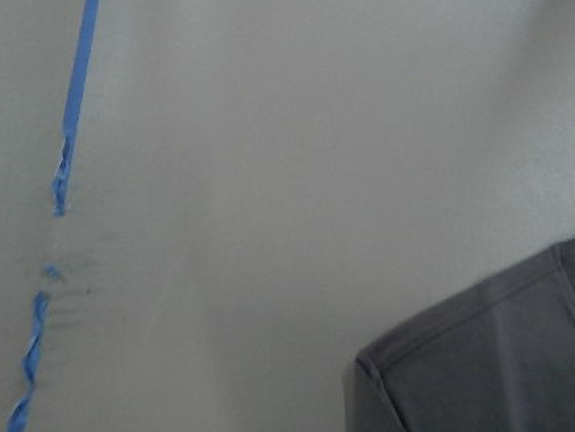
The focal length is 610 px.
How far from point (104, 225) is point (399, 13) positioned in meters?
0.245

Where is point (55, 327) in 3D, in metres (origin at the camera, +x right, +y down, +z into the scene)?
(-0.131, 0.063, 0.361)

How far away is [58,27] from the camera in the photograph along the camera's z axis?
43.7 cm

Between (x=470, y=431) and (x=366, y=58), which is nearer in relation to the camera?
(x=470, y=431)

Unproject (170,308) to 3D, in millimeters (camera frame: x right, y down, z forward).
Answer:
(-67, 54, 361)

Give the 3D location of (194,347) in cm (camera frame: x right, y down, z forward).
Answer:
(-5.2, 7.4, 35.2)

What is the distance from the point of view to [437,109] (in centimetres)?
39.8

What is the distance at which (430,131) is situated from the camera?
0.393 meters

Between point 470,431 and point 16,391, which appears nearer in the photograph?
point 470,431

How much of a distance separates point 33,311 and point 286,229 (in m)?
0.152

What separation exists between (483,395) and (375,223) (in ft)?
0.383

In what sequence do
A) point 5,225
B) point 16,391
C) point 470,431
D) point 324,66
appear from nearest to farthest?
point 470,431
point 16,391
point 5,225
point 324,66

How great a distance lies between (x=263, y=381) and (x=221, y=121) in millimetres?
167

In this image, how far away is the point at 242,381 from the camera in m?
0.343

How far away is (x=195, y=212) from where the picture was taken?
0.382 metres

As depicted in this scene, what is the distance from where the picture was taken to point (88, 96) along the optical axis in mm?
415

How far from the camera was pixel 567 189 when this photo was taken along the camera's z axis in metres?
0.372

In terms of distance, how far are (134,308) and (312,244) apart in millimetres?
109

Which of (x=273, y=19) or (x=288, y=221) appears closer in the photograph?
(x=288, y=221)

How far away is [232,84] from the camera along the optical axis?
413 millimetres

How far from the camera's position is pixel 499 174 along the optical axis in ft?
1.243

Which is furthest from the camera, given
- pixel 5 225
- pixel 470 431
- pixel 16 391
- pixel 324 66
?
pixel 324 66

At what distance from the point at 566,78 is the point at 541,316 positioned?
0.168 m
